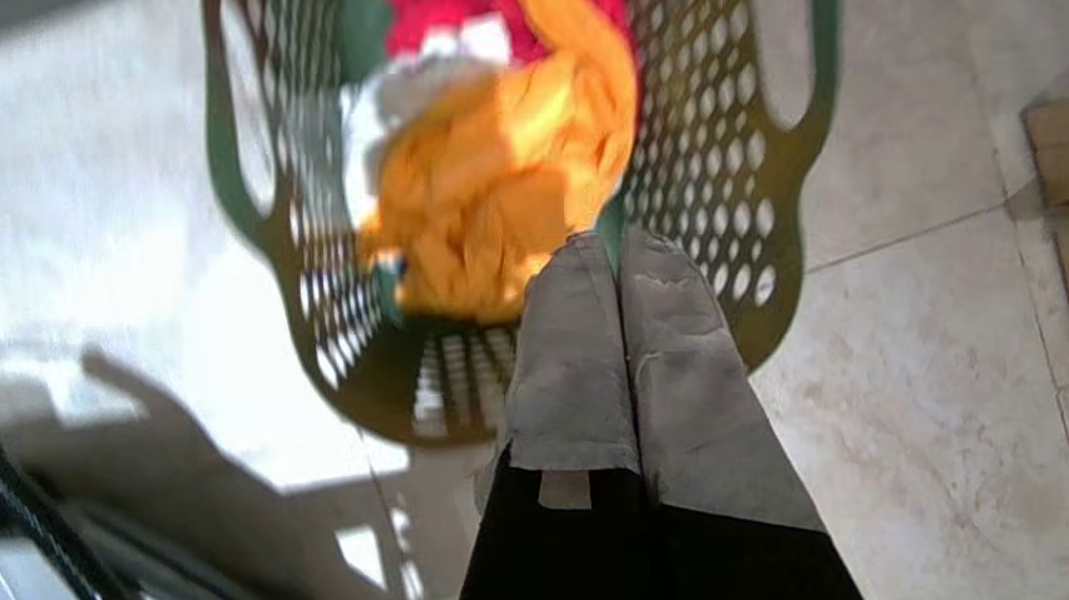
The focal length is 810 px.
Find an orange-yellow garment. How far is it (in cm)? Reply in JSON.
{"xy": [508, 160], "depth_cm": 57.3}
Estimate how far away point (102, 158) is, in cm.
69.7
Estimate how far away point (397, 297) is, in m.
0.679
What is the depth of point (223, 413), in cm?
71.3
